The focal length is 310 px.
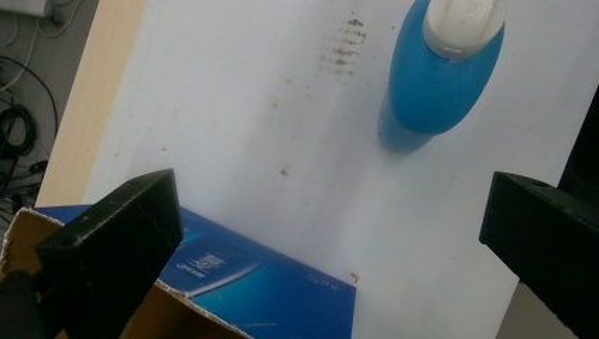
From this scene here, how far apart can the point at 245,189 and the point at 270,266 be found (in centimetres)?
9.8

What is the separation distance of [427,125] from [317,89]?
0.608 ft

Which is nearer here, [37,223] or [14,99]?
[37,223]

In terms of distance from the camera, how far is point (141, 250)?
74mm

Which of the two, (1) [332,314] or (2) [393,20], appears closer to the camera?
(1) [332,314]

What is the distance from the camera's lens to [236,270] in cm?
25.9

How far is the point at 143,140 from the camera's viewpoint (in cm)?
38.5

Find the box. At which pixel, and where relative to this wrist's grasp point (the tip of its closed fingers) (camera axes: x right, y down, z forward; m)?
(254, 290), offset (-0.044, 0.086, 0.123)

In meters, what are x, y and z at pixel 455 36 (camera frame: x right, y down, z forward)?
(0.069, -0.059, 0.135)

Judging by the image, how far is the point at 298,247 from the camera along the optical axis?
340 mm

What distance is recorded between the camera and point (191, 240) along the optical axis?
10.98 inches

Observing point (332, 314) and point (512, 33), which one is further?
point (512, 33)

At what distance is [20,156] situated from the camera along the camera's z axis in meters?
1.329

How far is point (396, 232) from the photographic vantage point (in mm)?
319

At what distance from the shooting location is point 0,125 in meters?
1.348

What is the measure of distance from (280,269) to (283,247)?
0.155 ft

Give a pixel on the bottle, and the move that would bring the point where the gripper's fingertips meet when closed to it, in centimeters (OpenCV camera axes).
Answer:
[445, 69], offset (6.3, -5.7, 3.8)

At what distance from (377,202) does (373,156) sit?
0.049 meters

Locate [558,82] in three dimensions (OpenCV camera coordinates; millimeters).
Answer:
(248, -84, 292)
